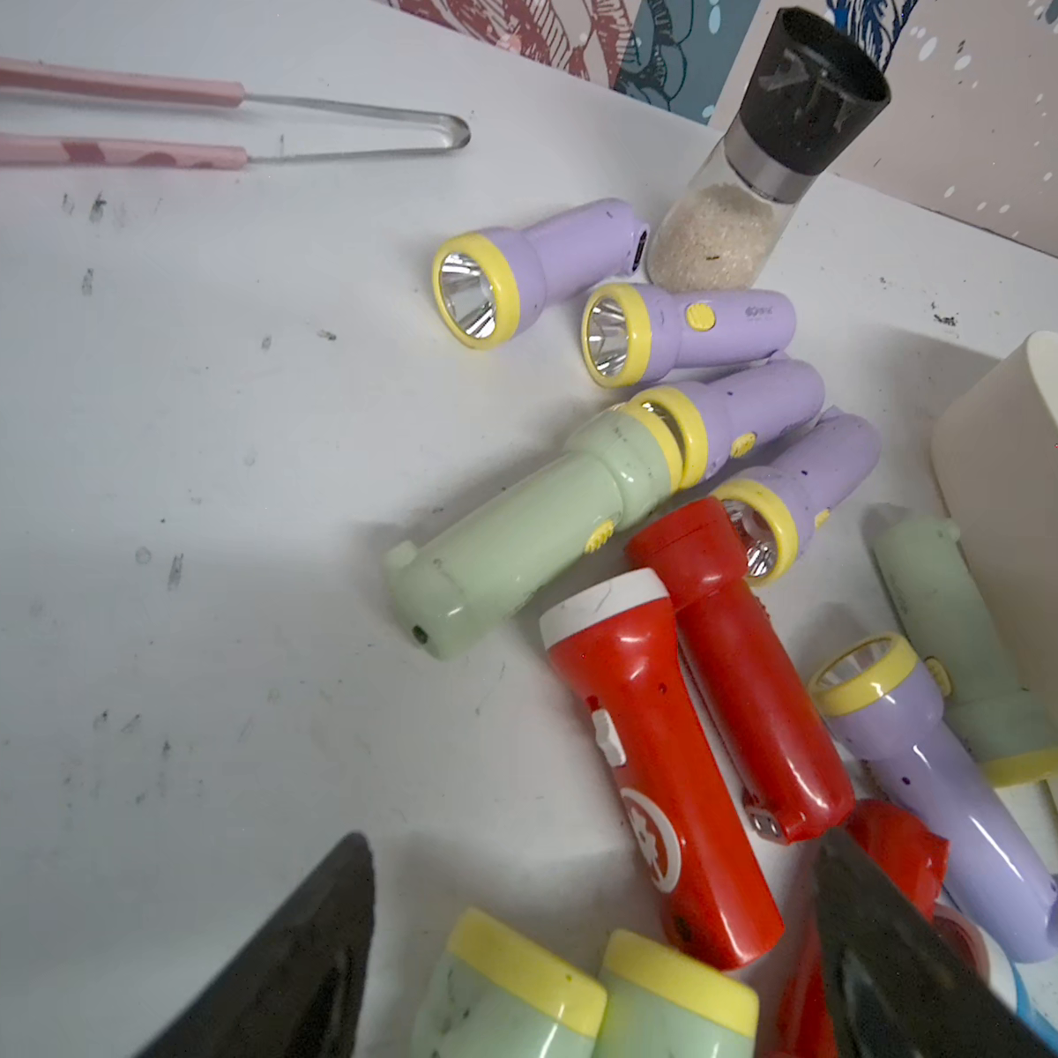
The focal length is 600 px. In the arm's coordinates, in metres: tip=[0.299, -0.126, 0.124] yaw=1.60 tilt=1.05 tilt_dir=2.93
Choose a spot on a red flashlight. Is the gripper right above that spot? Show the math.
Red flashlight: at (607, 633)
Going straight down, the gripper lands at: (449, 873)
Error right in the picture ~ 0.035 m
Error up in the picture ~ 0.063 m
Picture right, in the arm's axes = (cos(yaw), sin(yaw)) = (cos(1.60), sin(1.60)) = (-0.029, 1.000)
Picture up, in the arm's axes = (-sin(yaw), cos(yaw)) = (-1.000, -0.029)
Move = error right * picture right + error up * picture up = 0.035 * (-0.029, 1.000) + 0.063 * (-1.000, -0.029) = (-0.064, 0.033) m
Target = tip + move = (0.299, -0.126) + (-0.064, 0.033) = (0.235, -0.093) m
Length of the move = sqrt((-0.064)**2 + 0.033**2) = 0.072 m
Lined up (within 0.02 m)? 0.072 >= 0.02, so no
